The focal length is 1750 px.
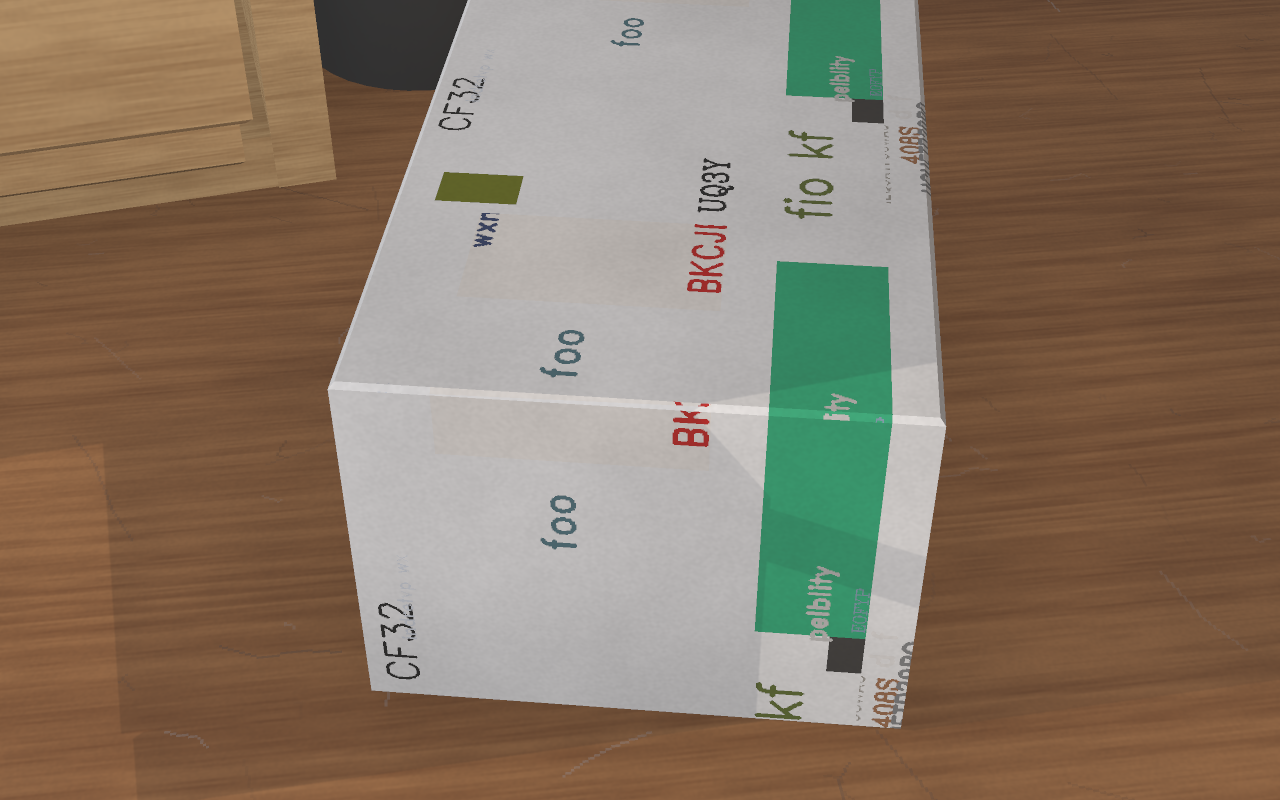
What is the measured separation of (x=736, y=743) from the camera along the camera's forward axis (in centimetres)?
26.5

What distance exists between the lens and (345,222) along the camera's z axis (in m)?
0.372

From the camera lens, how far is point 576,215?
0.864 feet

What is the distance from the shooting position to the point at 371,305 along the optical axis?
246mm

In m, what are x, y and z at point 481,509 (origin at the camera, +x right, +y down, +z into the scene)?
(-0.022, 0.015, 0.244)

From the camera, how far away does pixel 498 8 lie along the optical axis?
31.4 cm

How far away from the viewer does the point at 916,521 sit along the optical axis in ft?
0.782

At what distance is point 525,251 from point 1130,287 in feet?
0.502

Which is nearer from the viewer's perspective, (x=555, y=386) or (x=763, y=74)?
(x=555, y=386)

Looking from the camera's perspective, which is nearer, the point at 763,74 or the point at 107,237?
the point at 763,74

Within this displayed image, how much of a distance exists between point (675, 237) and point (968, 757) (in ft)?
0.294

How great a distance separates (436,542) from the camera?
0.249 m

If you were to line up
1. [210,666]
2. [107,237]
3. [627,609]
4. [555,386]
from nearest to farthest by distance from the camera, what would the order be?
1. [555,386]
2. [627,609]
3. [210,666]
4. [107,237]

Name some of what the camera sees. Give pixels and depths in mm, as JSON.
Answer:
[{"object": "box", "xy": [653, 365], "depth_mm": 235}]

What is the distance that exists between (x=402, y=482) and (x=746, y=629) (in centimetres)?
5.5

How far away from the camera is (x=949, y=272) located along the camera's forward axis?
1.177 feet

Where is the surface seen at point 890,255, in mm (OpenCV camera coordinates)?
(37, -21, 255)

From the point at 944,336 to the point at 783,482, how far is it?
0.116 metres
